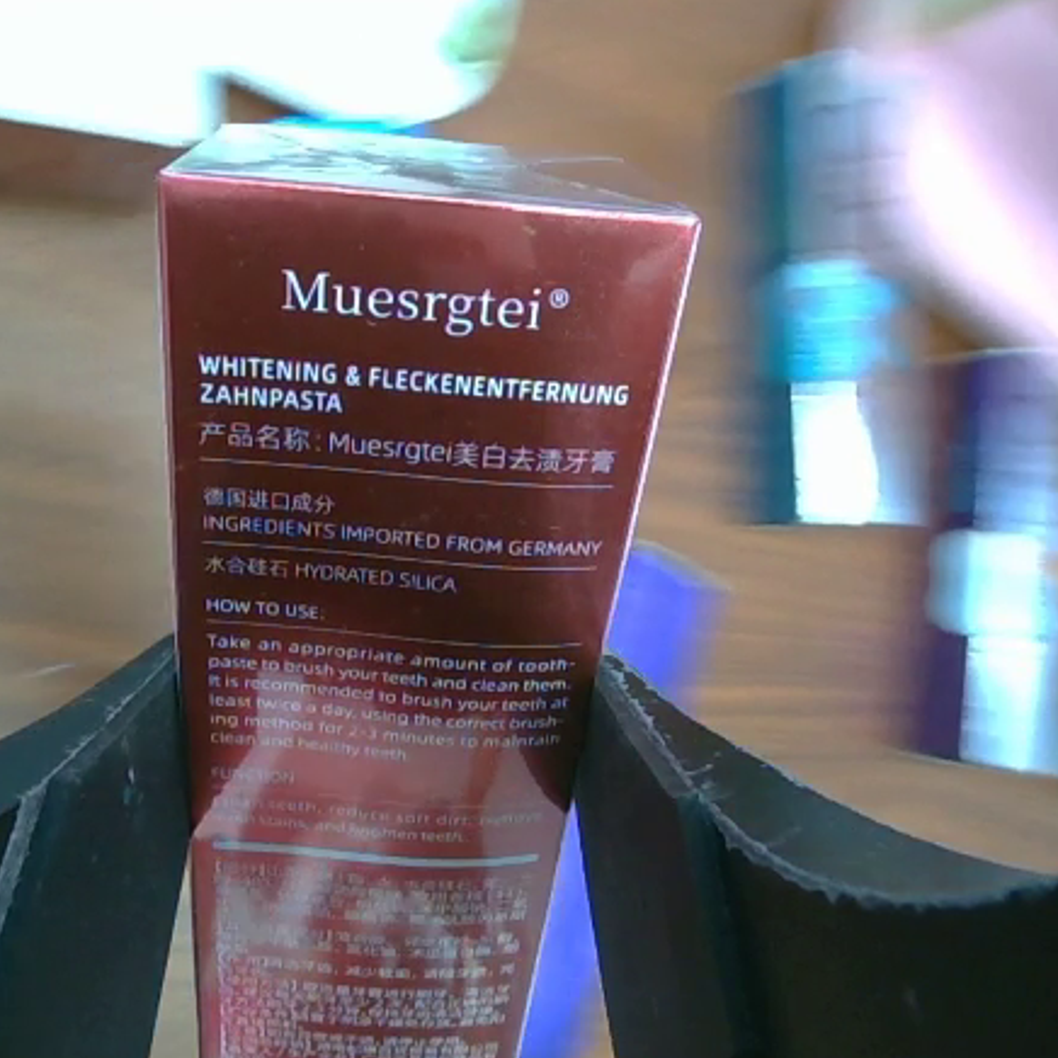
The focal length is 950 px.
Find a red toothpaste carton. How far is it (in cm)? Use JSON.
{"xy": [421, 333], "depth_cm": 10.0}
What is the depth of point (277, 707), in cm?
12.3
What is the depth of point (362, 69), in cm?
31.7
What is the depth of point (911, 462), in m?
0.45
